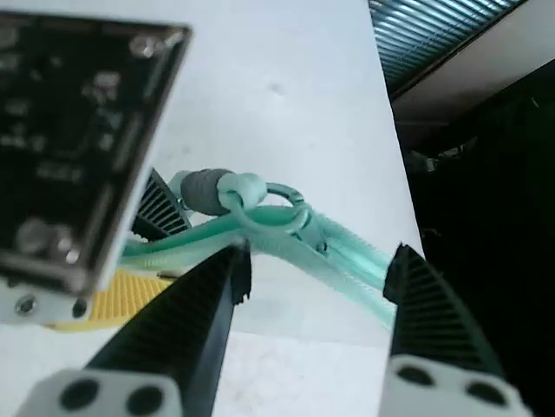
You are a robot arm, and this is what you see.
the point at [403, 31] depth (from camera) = 91.5 centimetres
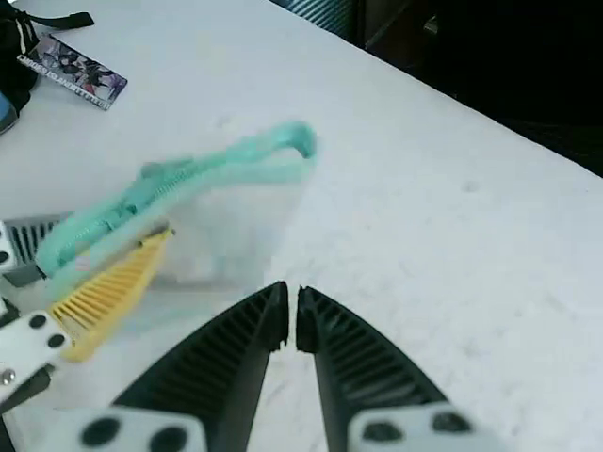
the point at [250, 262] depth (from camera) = 39.8 centimetres
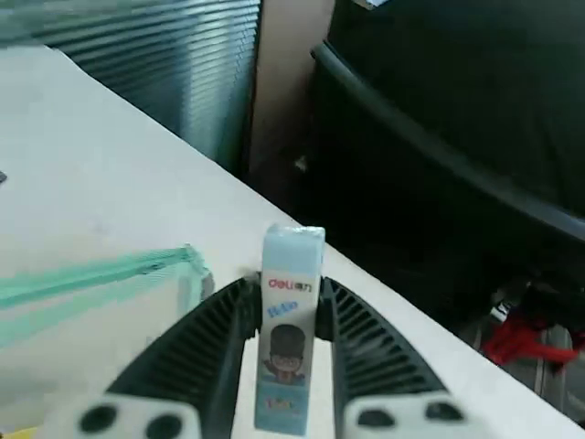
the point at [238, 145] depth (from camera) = 139.6 centimetres
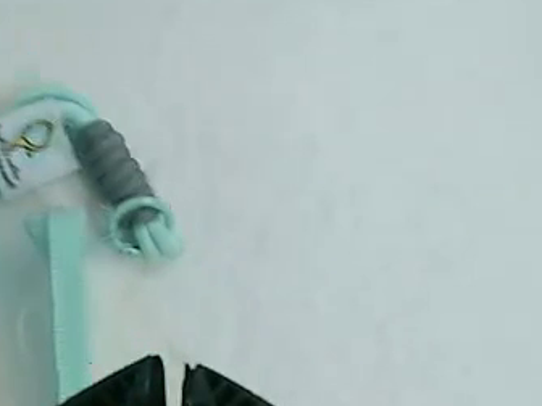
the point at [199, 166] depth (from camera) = 26.6 centimetres
